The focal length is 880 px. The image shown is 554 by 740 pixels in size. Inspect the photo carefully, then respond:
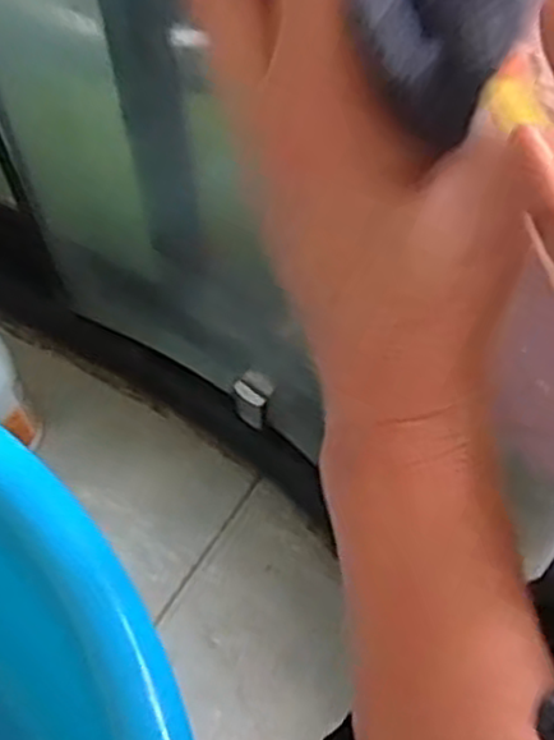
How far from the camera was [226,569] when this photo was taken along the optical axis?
0.589m

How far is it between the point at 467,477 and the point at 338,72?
0.328ft

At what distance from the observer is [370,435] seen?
222 mm

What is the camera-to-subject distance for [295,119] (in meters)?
0.203

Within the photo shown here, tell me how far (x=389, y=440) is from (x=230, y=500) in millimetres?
409

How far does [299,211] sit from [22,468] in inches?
9.97

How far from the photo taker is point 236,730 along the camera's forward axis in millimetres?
527

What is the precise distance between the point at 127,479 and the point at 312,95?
0.452 metres

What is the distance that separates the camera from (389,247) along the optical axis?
20.7cm

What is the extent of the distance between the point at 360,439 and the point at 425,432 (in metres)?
0.017

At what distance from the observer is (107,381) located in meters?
0.657

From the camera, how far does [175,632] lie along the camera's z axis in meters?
0.557

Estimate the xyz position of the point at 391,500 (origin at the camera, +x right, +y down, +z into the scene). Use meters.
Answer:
(0.028, 0.033, 0.219)

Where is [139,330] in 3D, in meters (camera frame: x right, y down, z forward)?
(-0.093, -0.026, 0.596)

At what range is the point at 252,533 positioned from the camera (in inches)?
23.90

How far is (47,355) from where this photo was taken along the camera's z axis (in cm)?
66.5

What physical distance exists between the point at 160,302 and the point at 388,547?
14.03 inches

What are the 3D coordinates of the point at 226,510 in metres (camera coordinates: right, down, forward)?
(-0.035, 0.099, 0.612)
